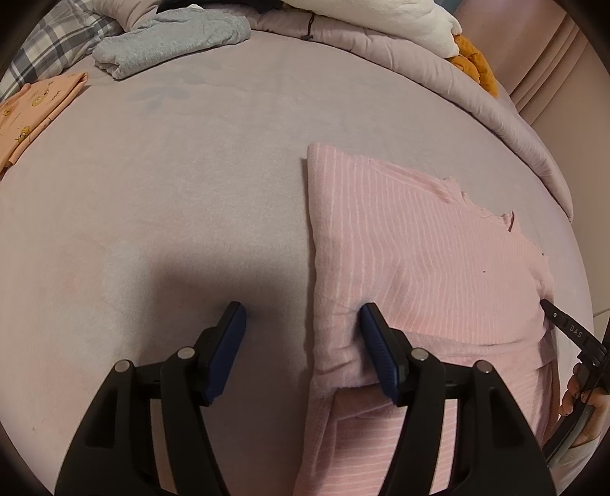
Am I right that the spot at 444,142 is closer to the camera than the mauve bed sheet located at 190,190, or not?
Nope.
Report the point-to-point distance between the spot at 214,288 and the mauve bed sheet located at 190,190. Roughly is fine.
2 inches.
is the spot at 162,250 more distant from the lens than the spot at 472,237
Nope.
